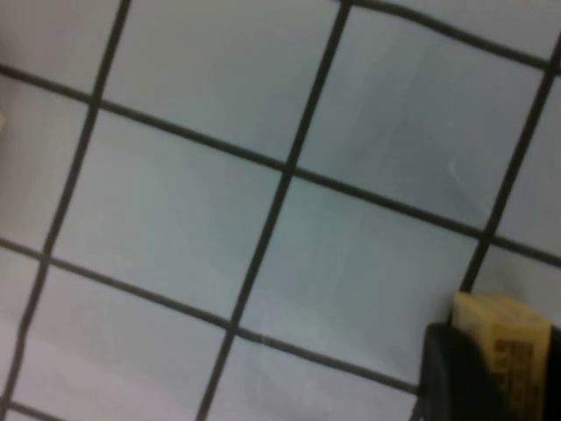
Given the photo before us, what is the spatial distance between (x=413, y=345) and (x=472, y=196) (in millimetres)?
43

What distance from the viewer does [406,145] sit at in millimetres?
142

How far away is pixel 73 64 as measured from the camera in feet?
0.481

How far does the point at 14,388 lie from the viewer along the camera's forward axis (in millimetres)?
156

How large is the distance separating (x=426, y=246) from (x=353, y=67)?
0.051m

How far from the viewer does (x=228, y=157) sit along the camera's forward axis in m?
0.147

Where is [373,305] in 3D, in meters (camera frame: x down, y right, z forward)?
(0.023, 0.026, 0.146)

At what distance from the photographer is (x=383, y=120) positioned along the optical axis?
0.142m

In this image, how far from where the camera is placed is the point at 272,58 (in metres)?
0.144

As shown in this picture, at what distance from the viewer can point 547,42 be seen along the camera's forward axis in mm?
138

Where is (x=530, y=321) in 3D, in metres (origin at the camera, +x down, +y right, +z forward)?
(0.022, 0.055, 0.117)

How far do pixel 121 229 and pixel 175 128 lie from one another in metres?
0.032

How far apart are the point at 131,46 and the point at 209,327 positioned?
8.0 centimetres

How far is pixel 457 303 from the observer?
0.463 feet
